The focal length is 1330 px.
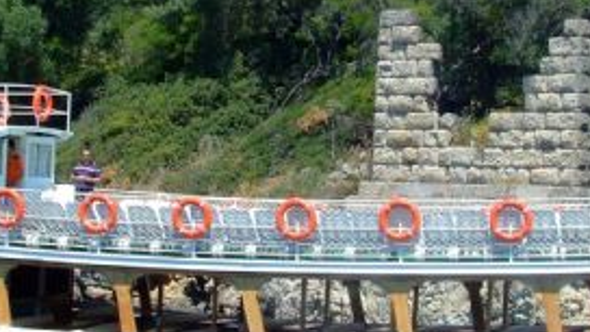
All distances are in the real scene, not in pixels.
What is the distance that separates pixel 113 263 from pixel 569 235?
618 centimetres

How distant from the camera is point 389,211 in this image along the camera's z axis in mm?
17334

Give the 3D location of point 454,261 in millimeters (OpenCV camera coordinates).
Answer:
(2079, 1244, 17324)

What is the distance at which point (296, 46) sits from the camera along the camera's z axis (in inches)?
1732

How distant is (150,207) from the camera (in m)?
18.4

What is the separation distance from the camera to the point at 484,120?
3421cm

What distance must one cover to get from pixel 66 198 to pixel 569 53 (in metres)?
15.7

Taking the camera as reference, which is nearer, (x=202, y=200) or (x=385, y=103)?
(x=202, y=200)

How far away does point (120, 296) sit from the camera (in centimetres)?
1869

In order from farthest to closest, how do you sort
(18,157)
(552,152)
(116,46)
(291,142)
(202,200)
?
(116,46) → (291,142) → (552,152) → (18,157) → (202,200)

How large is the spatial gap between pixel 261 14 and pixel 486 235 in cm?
2751

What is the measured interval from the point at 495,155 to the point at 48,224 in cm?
1550

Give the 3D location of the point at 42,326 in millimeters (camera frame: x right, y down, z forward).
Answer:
(-3935, 2499, 20695)

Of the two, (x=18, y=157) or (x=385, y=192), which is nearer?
(x=18, y=157)

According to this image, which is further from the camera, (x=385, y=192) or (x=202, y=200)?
(x=385, y=192)

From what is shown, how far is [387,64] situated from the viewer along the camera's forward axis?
33.9 metres

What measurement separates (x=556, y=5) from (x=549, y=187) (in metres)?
5.01

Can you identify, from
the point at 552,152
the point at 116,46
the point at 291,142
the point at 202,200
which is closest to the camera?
the point at 202,200

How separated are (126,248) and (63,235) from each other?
3.21 feet

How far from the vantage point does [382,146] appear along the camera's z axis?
33497 millimetres

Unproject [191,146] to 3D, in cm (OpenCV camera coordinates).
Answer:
(-318, -60, 4093)

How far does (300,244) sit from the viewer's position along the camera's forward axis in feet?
58.3

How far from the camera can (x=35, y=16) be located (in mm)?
43333
